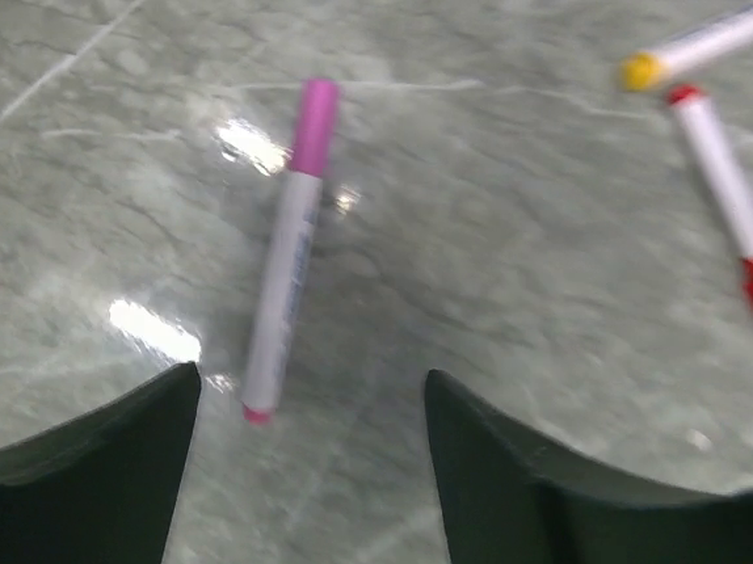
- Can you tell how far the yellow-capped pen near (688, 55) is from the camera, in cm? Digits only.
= 17.5
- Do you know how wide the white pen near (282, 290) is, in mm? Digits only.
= 14
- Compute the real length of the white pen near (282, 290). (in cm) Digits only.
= 12.3
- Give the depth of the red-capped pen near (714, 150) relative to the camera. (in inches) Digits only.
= 7.3
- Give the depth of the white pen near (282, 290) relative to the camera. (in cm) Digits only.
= 18.1
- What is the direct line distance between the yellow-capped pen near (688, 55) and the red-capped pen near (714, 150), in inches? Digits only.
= 1.4
